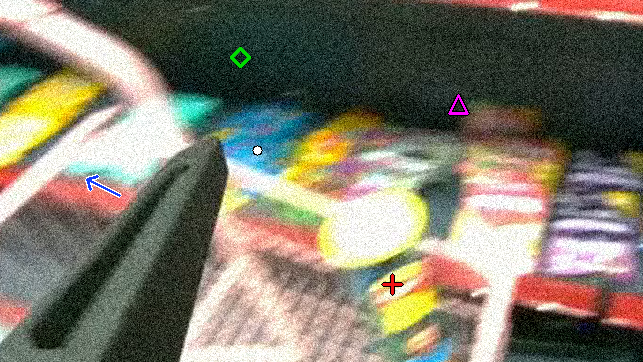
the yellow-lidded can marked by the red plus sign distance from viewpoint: 458 mm
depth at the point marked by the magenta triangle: 978 mm
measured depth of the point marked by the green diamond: 1091 mm
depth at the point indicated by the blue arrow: 999 mm
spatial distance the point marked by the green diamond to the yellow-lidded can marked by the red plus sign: 719 mm
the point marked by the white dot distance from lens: 974 mm
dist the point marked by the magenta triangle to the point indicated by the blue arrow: 584 mm
